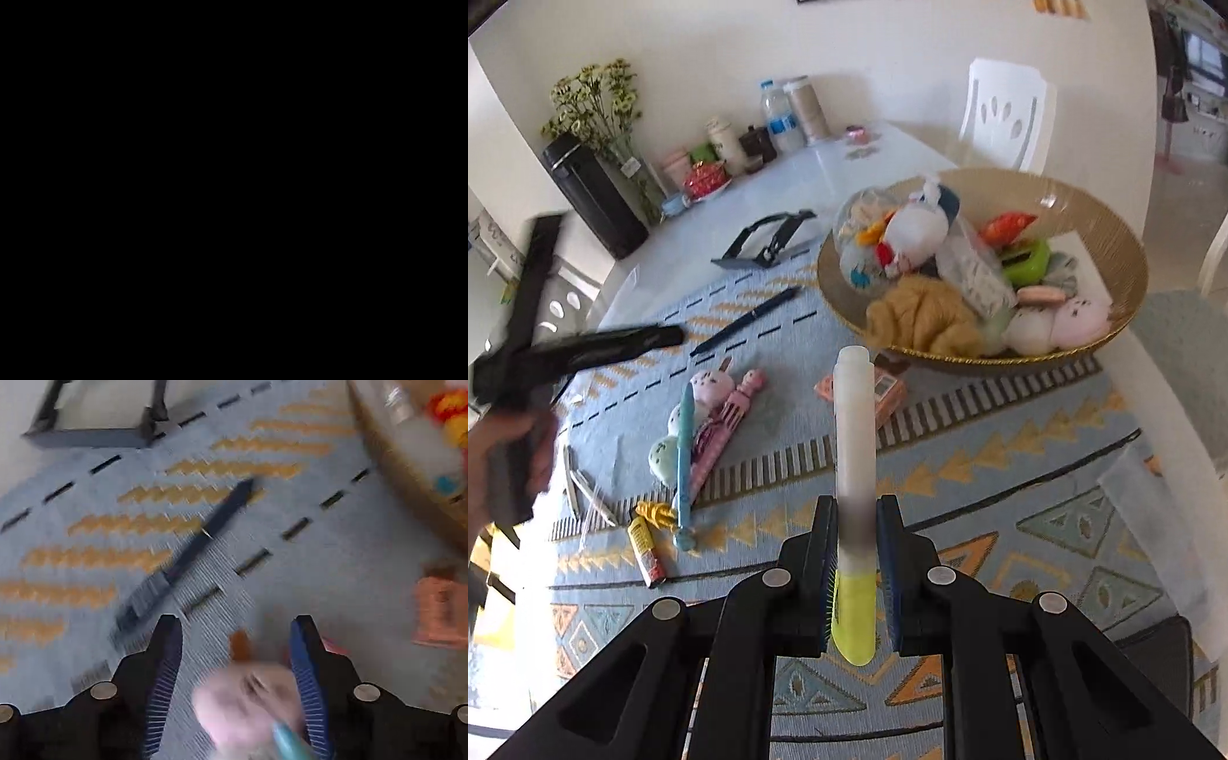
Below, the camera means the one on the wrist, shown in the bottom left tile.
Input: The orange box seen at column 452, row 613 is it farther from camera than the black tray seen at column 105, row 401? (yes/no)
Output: No.
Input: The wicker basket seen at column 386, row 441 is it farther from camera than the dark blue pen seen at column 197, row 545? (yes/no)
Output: No.
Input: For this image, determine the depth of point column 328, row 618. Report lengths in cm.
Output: It's about 20.7 centimeters away.
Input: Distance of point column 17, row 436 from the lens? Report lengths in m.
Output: I'd estimate 0.245 meters.
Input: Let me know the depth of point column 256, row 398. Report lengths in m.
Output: 0.284 meters or so.
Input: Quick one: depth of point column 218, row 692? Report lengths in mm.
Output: I'd estimate 160 millimeters.
